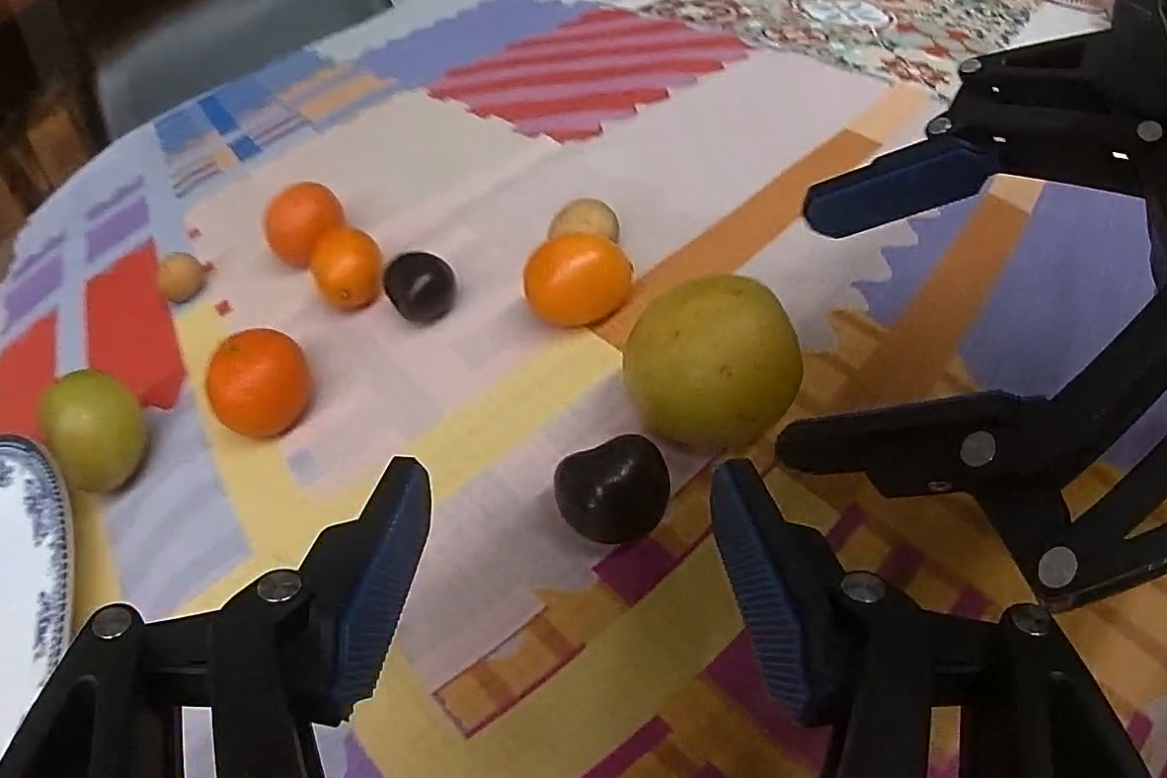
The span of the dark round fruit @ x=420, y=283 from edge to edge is 1.0 inches.
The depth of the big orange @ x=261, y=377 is 7.2 inches.
